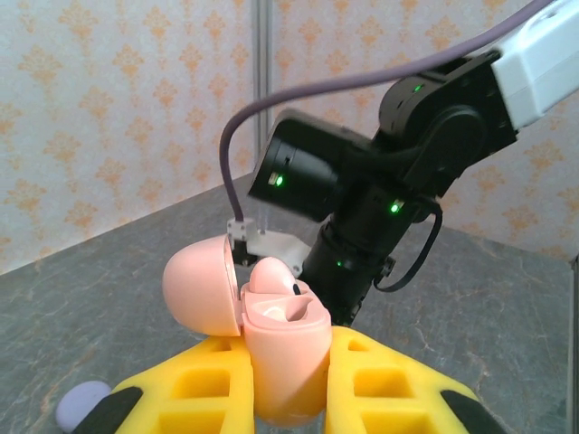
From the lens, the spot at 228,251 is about 85 mm away.
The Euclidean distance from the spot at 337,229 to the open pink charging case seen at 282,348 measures 207 mm.
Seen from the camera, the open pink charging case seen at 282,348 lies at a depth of 73 mm.
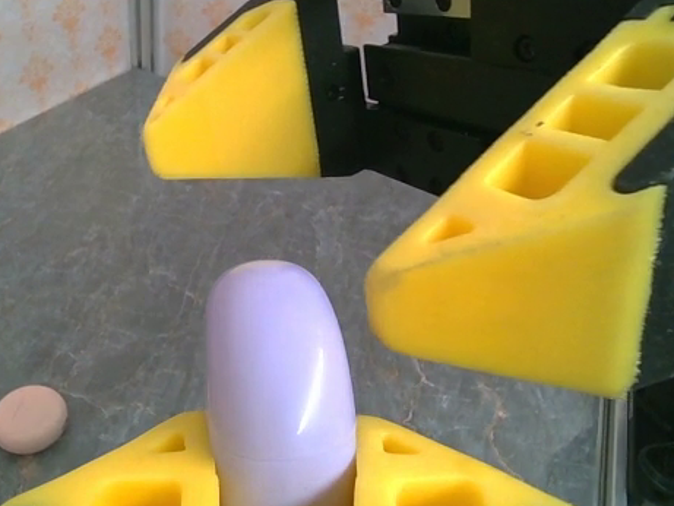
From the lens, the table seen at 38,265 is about 507 mm away.
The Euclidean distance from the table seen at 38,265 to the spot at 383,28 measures 506 mm.
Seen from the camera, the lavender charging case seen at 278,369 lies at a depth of 72 mm.
